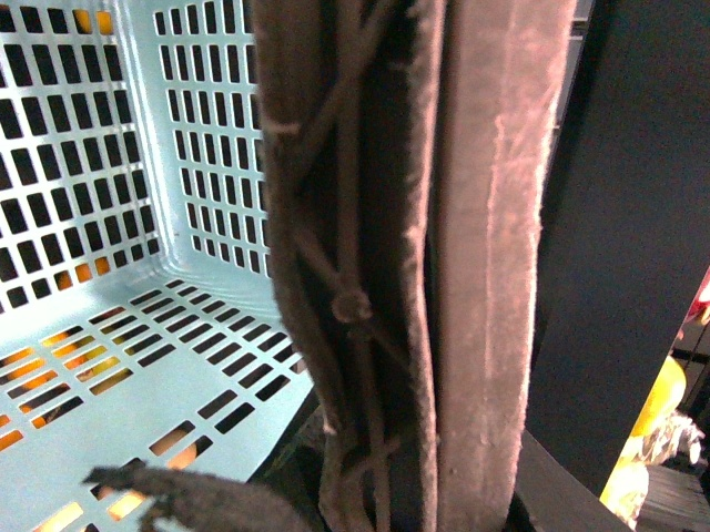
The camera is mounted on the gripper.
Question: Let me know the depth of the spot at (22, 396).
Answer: 25.6 cm.

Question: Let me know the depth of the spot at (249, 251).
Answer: 33.5 cm.

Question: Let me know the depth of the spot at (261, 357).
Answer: 28.4 cm.

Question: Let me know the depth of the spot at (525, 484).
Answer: 7.4 cm.

